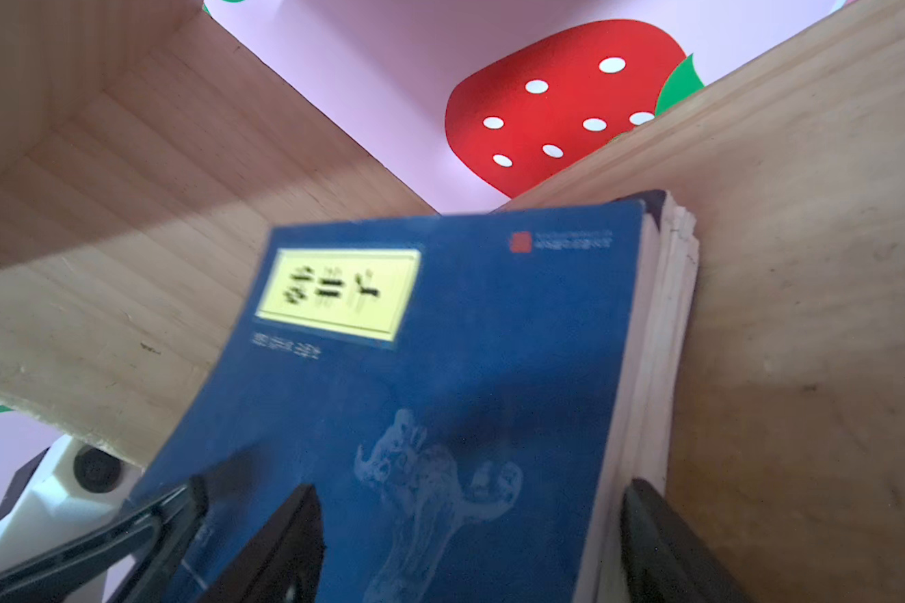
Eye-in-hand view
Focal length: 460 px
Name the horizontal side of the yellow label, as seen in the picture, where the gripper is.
Right
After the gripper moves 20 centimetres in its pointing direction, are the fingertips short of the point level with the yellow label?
No
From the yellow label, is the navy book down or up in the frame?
Down
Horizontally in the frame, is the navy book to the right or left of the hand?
Left
